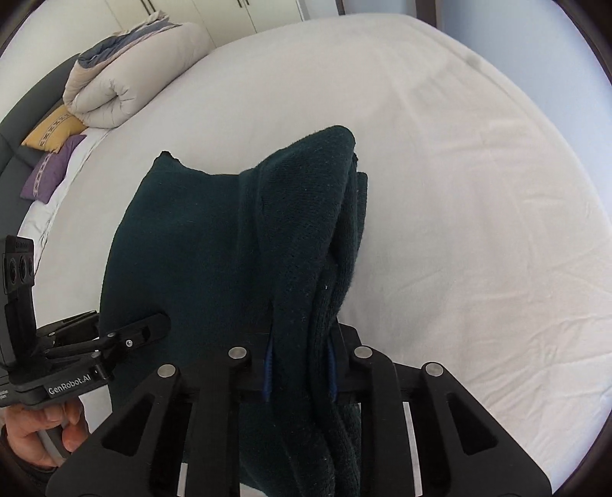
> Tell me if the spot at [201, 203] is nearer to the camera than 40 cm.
yes
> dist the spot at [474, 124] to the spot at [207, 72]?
Around 799 mm.
